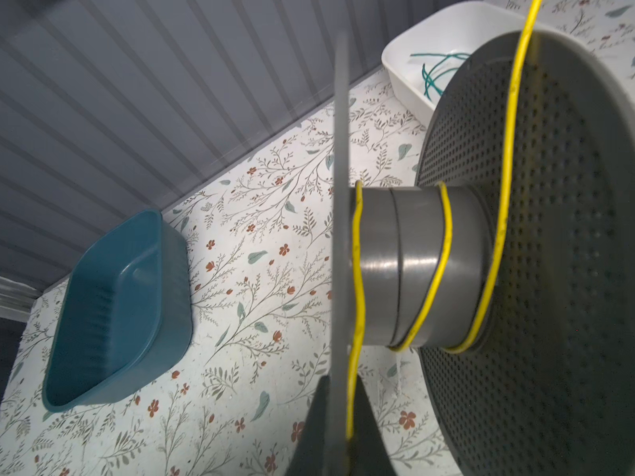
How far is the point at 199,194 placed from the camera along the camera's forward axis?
53.0cm

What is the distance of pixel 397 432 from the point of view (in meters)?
0.226

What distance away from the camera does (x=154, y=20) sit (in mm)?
398

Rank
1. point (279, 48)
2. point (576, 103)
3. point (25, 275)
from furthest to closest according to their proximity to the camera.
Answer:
point (25, 275) > point (279, 48) > point (576, 103)

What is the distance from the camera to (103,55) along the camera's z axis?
0.407m

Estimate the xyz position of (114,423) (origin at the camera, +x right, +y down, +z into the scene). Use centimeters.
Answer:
(-24.9, 21.5, 35.2)

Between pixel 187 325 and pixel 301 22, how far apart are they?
476 millimetres

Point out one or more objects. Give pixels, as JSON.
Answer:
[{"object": "yellow cable", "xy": [444, 264]}, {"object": "dark grey spool", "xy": [410, 268]}]

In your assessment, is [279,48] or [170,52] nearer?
[170,52]

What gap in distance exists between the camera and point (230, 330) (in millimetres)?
350

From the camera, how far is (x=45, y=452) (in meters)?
0.373

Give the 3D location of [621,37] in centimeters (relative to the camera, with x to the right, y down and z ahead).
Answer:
(40.2, -24.7, 32.1)

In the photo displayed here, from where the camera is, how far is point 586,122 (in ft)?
0.205

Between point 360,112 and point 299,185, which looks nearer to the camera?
point 299,185

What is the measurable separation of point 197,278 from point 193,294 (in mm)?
23

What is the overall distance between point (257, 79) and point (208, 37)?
90mm

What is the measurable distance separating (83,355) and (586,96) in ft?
1.729

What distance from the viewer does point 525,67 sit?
0.272 ft
